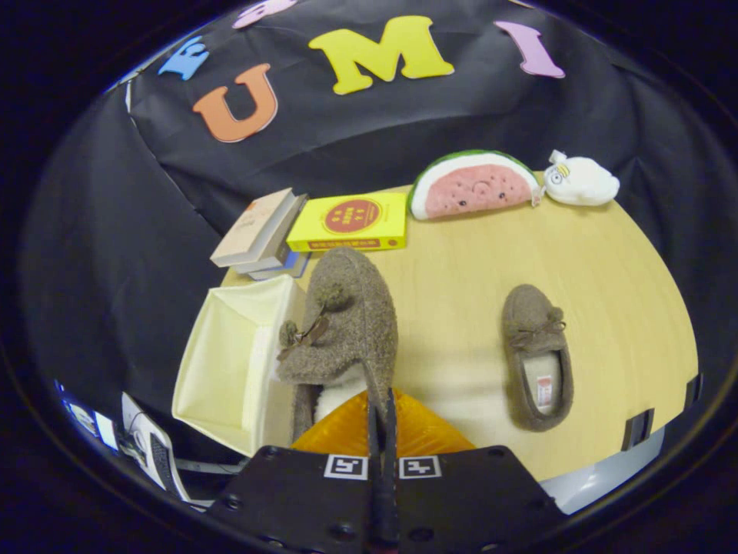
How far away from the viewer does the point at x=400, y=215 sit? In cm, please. The point at x=400, y=215 sits about 53.6 centimeters away.
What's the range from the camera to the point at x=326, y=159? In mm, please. Close to 738 millimeters.
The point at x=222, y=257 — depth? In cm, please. Estimated at 54.0 centimeters.
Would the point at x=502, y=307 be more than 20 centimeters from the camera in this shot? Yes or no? Yes.
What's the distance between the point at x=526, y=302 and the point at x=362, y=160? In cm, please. About 69.6 centimeters, straight-line.
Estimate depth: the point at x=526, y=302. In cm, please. It's roughly 28.9 centimeters from the lens.
